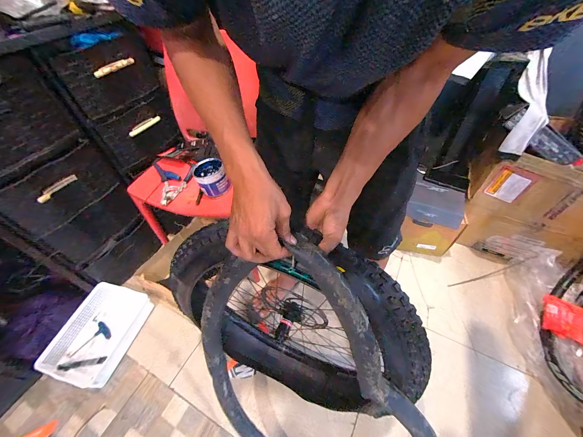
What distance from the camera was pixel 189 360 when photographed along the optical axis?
2.990 ft

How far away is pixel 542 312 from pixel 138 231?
5.369 feet

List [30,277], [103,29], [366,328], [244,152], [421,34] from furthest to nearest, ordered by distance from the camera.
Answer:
1. [30,277]
2. [103,29]
3. [366,328]
4. [244,152]
5. [421,34]

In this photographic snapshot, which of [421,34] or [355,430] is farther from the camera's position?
[355,430]

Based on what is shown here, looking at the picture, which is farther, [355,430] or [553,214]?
[553,214]

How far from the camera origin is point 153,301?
1046mm

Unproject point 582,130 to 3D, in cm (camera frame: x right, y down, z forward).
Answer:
(94.3, -28.6, 80.8)

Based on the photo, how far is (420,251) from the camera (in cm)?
109.7

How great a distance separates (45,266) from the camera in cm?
93.0

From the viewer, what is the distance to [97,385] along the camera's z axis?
2.753 ft

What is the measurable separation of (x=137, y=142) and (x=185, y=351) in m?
0.835

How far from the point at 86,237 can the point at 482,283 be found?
61.40 inches

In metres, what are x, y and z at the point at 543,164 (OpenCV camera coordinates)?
(0.777, -0.168, 0.767)

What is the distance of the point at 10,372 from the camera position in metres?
0.838

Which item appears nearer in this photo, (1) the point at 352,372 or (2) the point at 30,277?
(1) the point at 352,372

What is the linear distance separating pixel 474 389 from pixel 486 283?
1.378 feet

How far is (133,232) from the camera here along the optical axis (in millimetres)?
1084

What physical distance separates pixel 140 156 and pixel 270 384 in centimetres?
100.2

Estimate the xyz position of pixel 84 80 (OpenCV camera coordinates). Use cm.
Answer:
(-64.1, -42.7, 76.9)

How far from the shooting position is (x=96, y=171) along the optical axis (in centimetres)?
86.9

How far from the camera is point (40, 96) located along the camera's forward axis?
0.695m

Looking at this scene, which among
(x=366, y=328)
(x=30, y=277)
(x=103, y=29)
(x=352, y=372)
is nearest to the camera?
(x=366, y=328)

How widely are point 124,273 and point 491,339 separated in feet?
4.942
